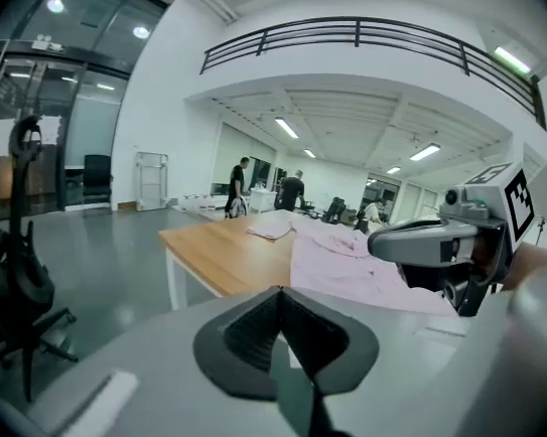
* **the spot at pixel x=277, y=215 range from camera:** 1058 mm
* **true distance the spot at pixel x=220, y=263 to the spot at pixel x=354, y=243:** 670 mm
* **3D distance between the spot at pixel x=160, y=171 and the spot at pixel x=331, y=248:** 3394 mm
